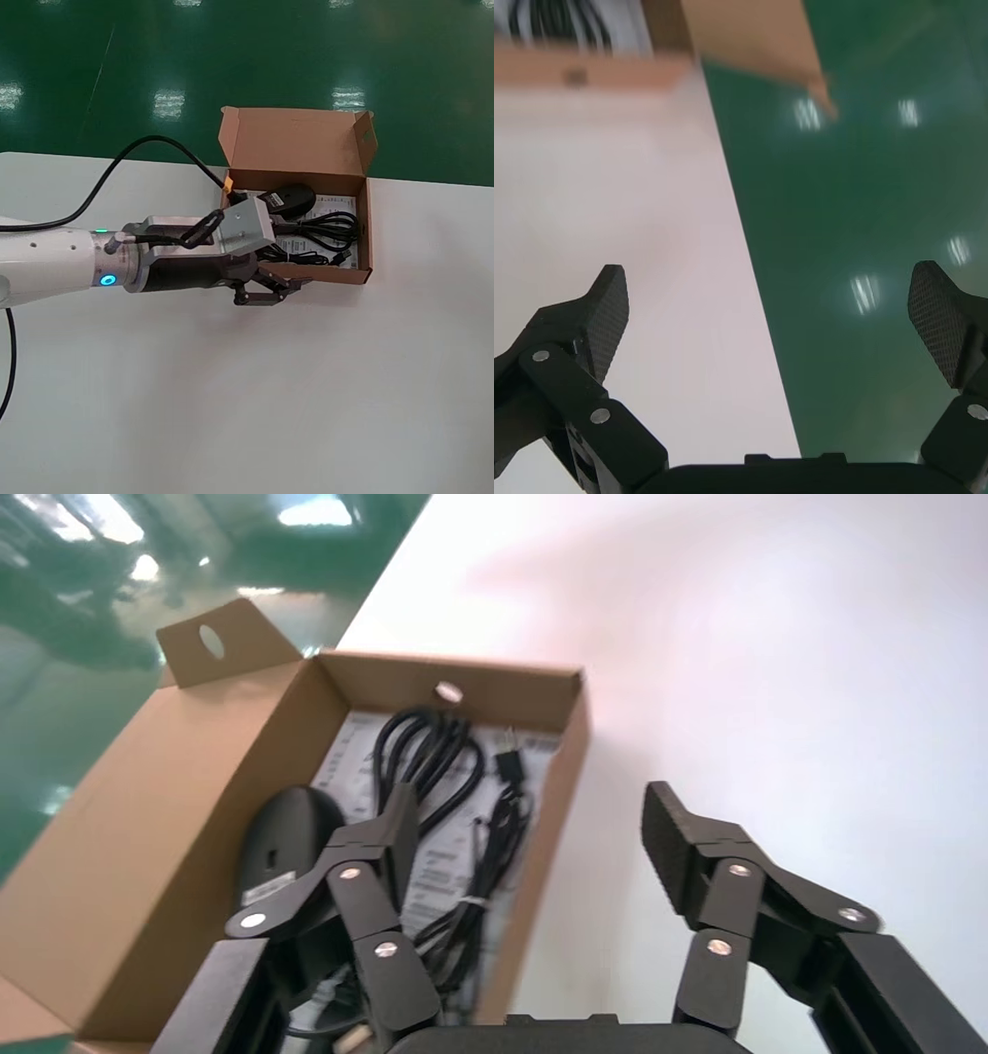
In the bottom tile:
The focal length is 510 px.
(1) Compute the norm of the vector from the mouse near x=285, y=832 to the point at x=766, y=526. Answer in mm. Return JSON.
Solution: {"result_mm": 399}
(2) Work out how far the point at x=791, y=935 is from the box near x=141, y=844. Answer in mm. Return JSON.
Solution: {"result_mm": 337}
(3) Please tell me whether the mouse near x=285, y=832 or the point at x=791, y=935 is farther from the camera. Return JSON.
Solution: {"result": "mouse near x=285, y=832"}
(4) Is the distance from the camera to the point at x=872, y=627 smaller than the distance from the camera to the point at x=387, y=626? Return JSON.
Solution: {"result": true}
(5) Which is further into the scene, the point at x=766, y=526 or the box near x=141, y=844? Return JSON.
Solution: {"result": "point at x=766, y=526"}
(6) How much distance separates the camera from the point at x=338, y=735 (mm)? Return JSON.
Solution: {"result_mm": 363}
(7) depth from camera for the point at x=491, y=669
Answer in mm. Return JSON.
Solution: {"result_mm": 287}
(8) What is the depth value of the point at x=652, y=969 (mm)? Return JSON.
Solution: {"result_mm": 230}
